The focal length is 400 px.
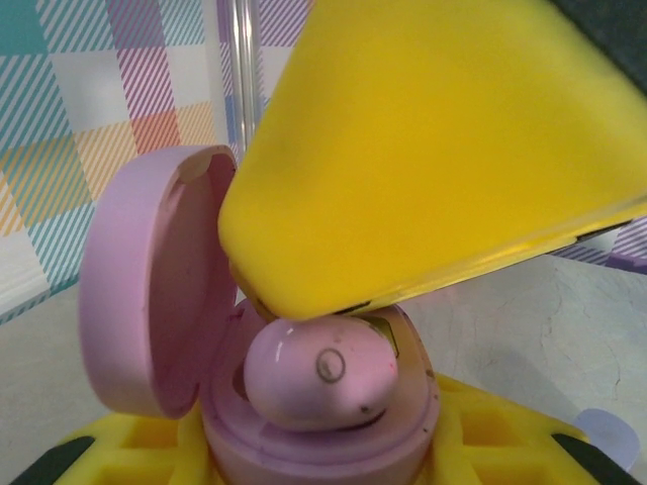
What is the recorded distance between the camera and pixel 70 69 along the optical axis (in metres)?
0.458

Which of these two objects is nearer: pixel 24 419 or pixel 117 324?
pixel 117 324

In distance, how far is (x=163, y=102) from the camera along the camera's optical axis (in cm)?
59.5

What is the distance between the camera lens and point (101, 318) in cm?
4.3

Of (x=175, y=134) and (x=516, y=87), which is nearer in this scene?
(x=516, y=87)

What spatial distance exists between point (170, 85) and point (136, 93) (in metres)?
0.067

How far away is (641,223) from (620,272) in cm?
10.2

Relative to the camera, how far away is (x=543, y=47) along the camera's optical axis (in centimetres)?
2.7

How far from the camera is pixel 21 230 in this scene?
44.6cm

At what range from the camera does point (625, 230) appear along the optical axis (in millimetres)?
587

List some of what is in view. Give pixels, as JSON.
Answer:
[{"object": "open pink case", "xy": [153, 284]}]

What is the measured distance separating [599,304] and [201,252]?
1.761ft

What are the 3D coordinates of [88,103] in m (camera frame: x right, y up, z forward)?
(-0.284, 0.174, 0.487)

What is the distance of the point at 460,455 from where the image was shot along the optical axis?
0.056 m

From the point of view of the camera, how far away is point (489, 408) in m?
0.068

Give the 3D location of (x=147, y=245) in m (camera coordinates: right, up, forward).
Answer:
(-0.018, 0.000, 0.042)

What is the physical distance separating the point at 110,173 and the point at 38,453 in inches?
14.03

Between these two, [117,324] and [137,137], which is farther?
[137,137]
